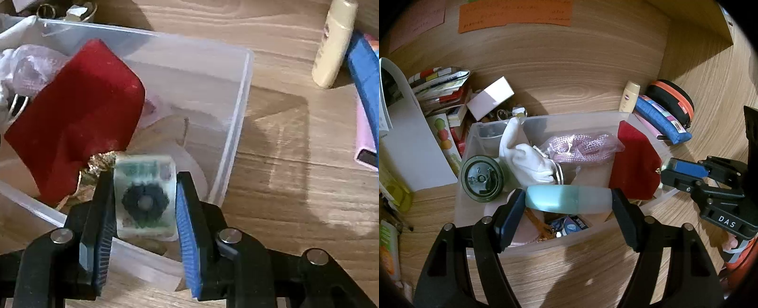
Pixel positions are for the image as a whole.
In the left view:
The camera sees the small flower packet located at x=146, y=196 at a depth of 115 mm.
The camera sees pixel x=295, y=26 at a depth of 295 mm.
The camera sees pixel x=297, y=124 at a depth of 260 mm.
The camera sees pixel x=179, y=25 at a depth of 323 mm.
